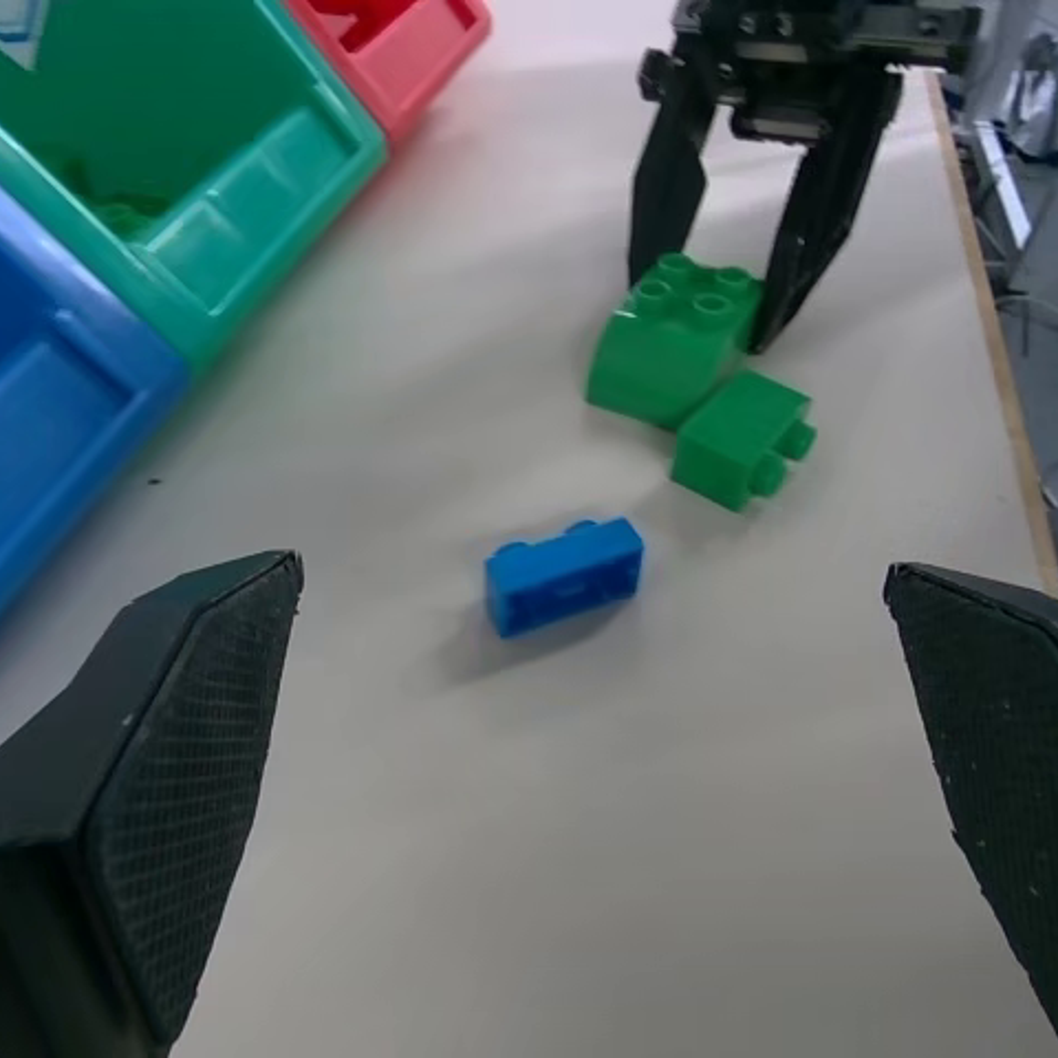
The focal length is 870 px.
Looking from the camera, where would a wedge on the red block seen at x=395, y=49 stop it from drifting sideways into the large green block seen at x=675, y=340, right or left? Right
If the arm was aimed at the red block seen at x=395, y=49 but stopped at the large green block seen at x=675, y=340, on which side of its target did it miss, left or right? Right
